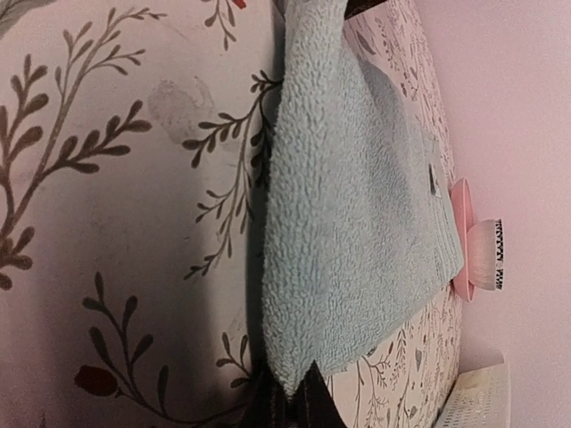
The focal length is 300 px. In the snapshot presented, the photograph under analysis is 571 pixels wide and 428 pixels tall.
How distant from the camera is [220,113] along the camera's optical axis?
0.295 feet

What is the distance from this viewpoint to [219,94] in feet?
0.29

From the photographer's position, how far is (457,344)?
470 mm

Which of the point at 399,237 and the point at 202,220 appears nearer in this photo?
the point at 202,220

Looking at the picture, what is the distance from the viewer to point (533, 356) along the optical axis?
0.43 m

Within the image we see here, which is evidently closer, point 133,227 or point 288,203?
point 133,227

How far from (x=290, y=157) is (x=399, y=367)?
192 mm

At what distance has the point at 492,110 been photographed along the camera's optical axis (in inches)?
19.20

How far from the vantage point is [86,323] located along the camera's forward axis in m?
0.05

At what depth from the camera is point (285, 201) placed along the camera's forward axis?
9.4cm

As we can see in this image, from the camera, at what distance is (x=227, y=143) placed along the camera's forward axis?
9.1 cm

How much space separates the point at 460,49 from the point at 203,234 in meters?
0.69

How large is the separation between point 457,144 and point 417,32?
0.23 metres

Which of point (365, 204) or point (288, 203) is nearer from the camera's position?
point (288, 203)

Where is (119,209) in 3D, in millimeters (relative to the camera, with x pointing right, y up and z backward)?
(-39, 0, -63)

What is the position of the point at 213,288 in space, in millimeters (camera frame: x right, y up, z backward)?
(-21, -22, -82)

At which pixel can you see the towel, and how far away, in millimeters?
(348, 223), 130 millimeters

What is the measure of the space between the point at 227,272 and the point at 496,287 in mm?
470
